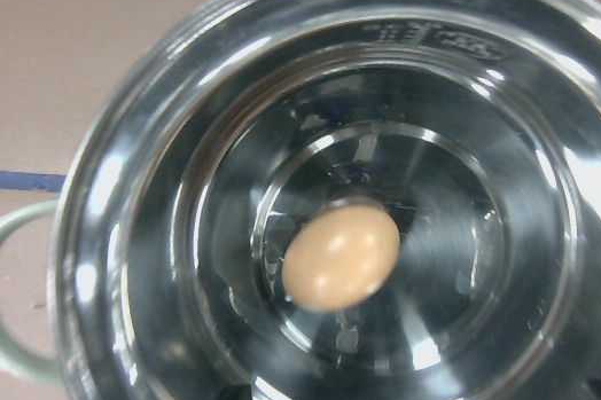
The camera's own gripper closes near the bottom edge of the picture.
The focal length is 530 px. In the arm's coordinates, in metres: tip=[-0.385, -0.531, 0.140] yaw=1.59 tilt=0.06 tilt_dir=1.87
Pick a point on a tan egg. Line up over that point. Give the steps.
Tan egg: pixel (340, 260)
Spot straight below the gripper: (383, 294)
Error right in the picture ≈ -0.021 m
Error up in the picture ≈ 0.026 m
Picture right, in the arm's axes = (cos(yaw), sin(yaw)) = (cos(1.59), sin(1.59)) = (-0.019, 1.000)
Picture up, in the arm's axes = (-sin(yaw), cos(yaw)) = (-1.000, -0.019)
Move = error right · picture right + error up · picture up = -0.021 · (-0.019, 1.000) + 0.026 · (-1.000, -0.019) = (-0.026, -0.021) m
New position = tip + move = (-0.385, -0.531) + (-0.026, -0.021) = (-0.411, -0.552) m
Distance to move = √((-0.026)² + (-0.021)²) = 0.033 m
Lined up already (within 0.02 m)? 0.033 ≥ 0.02, so no
